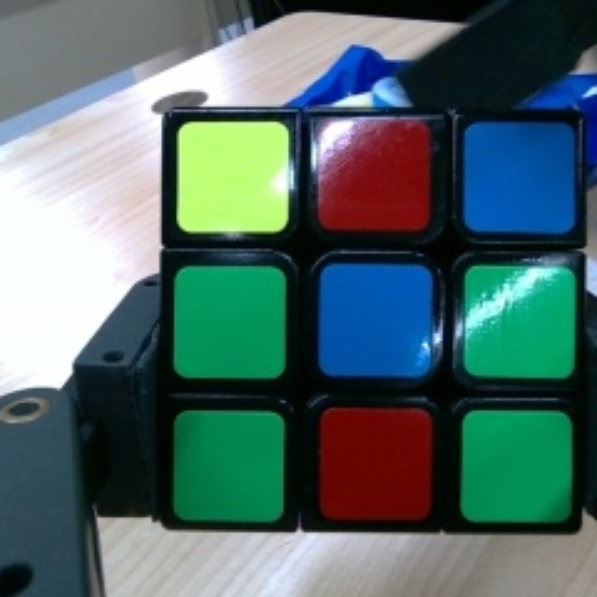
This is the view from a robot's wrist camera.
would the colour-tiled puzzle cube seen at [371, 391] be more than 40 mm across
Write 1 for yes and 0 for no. 1
